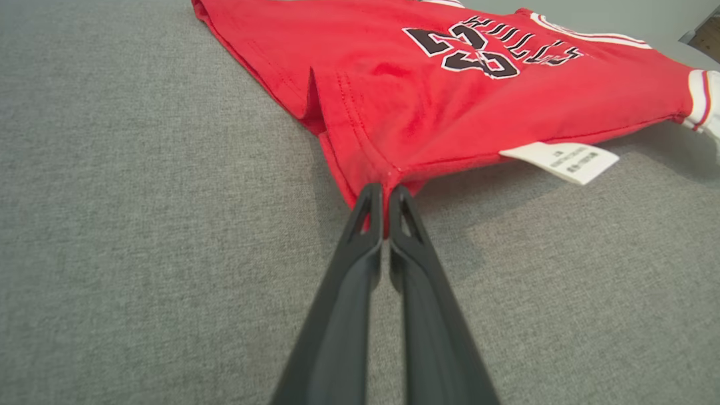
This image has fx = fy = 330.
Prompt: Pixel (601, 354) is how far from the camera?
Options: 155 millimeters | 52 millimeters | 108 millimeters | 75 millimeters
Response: 155 millimeters

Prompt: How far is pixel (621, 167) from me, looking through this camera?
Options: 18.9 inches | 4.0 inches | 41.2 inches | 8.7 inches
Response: 8.7 inches

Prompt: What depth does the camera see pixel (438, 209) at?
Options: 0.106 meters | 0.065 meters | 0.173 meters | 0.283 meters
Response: 0.173 meters

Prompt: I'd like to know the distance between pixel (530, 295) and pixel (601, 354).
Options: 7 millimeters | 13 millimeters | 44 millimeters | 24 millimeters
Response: 44 millimeters

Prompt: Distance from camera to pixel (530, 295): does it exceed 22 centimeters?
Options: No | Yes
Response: No

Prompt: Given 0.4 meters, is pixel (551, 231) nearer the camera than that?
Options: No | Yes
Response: Yes

